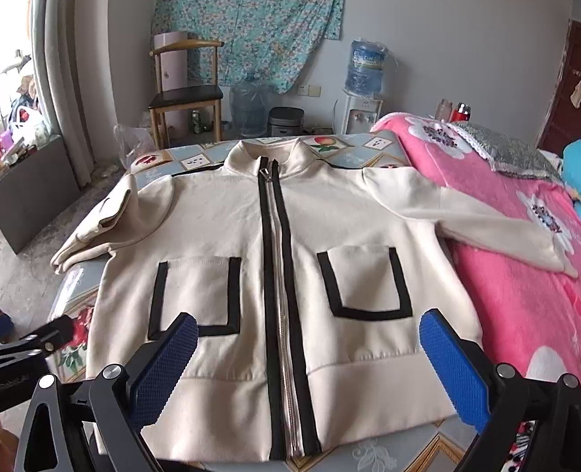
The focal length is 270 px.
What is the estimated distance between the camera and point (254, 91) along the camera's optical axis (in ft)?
5.466

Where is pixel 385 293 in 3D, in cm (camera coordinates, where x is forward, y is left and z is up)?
(34.7, -12.7, -7.8)

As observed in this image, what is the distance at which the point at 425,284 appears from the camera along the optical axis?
0.346m

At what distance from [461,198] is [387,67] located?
1.665 metres

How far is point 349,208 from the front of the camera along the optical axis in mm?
477

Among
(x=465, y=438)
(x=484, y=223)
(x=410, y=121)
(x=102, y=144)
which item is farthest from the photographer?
(x=102, y=144)

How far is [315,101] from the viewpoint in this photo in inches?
74.74

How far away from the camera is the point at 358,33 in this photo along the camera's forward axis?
1.514 m

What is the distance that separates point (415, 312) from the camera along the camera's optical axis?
1.048ft

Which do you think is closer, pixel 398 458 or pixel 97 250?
pixel 398 458

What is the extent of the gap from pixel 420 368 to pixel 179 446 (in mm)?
270

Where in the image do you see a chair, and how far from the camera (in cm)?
(185, 96), 128.3 cm

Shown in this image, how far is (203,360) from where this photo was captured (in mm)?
252

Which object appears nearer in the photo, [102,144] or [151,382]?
[151,382]

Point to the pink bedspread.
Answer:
[552, 326]

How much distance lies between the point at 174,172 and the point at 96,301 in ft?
1.152

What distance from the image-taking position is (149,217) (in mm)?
430

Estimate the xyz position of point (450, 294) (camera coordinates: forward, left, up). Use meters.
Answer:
(0.317, -0.215, -0.079)

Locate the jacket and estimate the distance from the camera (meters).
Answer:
[274,292], 0.341 meters

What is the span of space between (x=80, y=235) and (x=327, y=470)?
1.525ft
